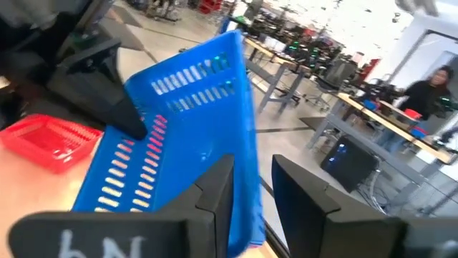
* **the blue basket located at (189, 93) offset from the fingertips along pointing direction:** 5 in
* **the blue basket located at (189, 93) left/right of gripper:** Left
